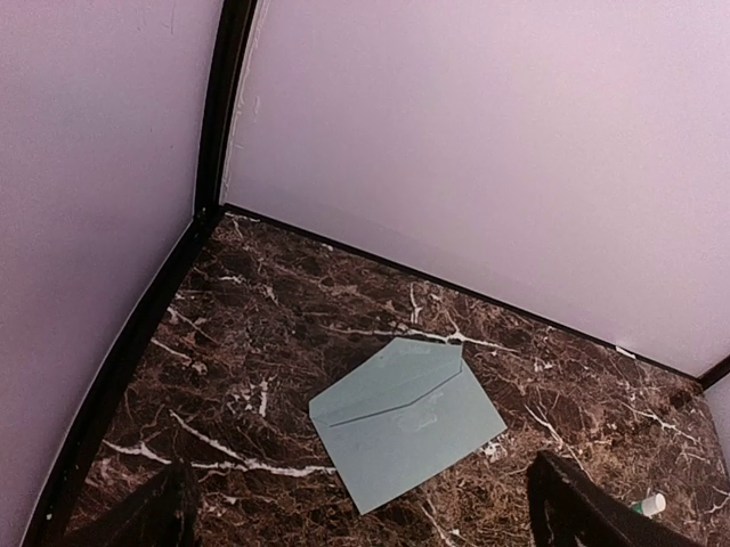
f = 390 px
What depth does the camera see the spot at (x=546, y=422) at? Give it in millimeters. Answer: Roughly 458 mm.
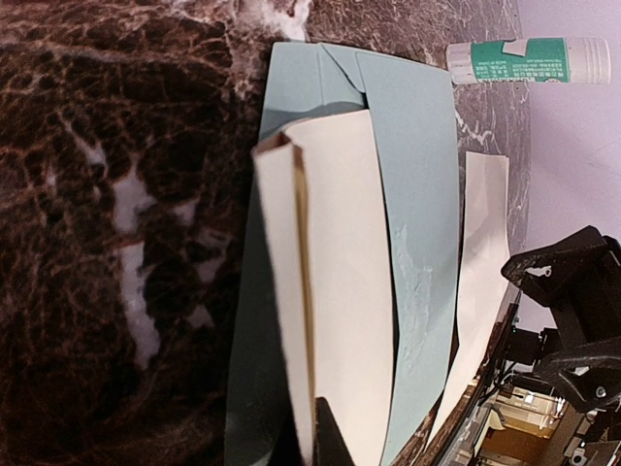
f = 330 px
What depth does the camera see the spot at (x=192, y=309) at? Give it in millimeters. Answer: Roughly 66 mm.
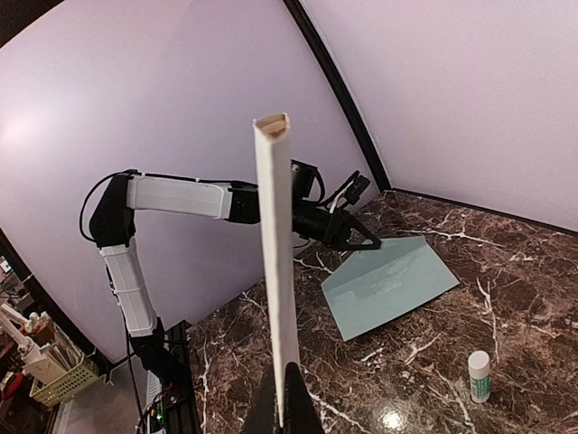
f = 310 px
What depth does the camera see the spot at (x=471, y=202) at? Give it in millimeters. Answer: Roughly 629 mm.
